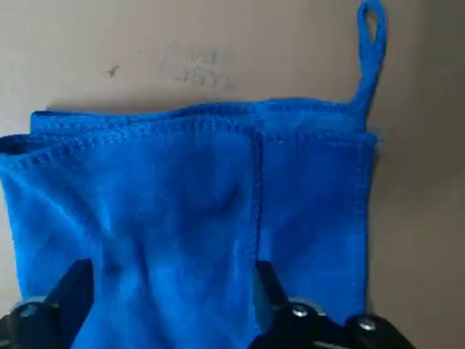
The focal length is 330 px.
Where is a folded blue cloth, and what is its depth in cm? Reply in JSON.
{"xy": [174, 203], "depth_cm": 14.6}
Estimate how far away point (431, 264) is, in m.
0.172
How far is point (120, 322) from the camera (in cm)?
16.2
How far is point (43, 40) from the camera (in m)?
0.145
